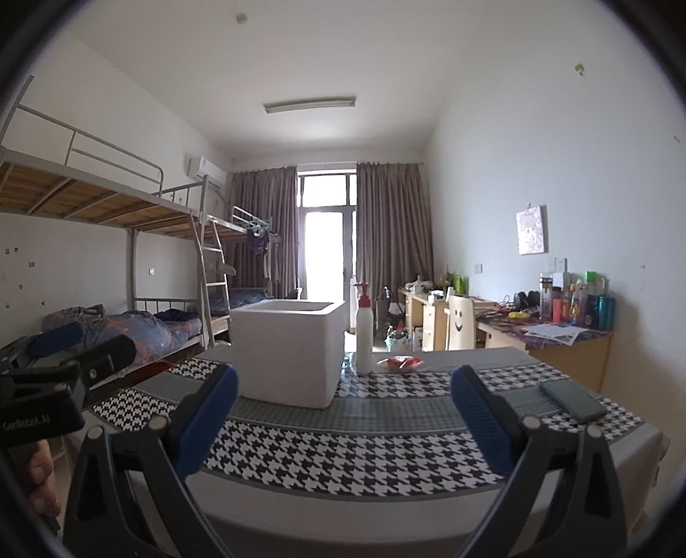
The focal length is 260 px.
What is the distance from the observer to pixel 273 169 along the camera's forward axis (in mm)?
4046

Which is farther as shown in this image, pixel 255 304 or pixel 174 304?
pixel 174 304

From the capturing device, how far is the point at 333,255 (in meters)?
4.239

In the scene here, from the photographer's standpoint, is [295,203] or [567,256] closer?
[567,256]

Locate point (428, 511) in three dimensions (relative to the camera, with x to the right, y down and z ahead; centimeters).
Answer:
(8.1, 20.8, 17.6)

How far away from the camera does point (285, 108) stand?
2709 mm

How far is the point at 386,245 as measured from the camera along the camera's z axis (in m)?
4.005

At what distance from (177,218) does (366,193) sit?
290.9 cm

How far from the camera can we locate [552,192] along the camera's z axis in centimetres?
109.1

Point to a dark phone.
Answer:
(573, 400)

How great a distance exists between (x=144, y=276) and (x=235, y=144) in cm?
263.8

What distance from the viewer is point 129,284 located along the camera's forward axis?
2073 millimetres

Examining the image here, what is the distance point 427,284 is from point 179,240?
331.5cm

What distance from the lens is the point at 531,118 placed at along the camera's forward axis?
1090mm

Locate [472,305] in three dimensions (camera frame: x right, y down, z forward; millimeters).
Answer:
(614, 58, 1146)

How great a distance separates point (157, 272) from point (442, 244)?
3.703 m

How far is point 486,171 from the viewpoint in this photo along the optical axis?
1913 mm
